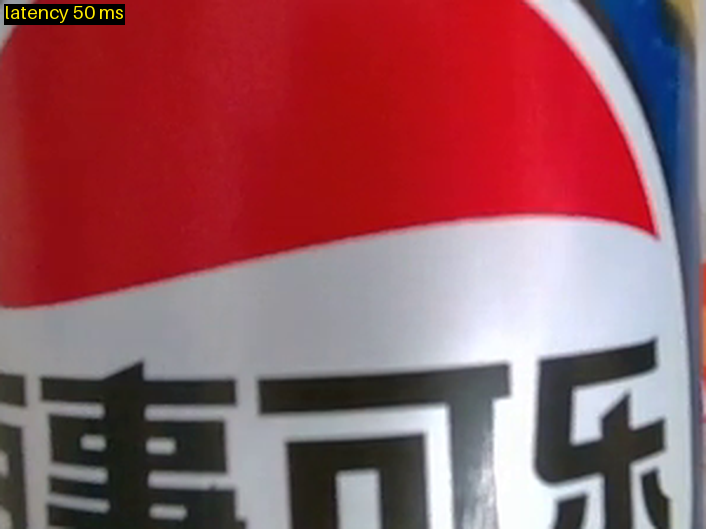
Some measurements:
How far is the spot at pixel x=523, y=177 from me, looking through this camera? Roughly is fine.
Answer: Looks like 56 mm.
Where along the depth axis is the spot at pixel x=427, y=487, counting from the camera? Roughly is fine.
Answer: It's roughly 53 mm from the lens.
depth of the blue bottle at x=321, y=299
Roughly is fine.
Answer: I'd estimate 53 mm.
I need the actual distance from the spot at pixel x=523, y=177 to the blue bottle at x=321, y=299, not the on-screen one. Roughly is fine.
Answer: ~14 mm
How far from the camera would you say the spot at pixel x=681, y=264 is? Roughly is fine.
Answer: It's about 64 mm away.
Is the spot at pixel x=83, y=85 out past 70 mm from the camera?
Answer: no
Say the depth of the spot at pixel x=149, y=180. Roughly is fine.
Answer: 54 mm, roughly.
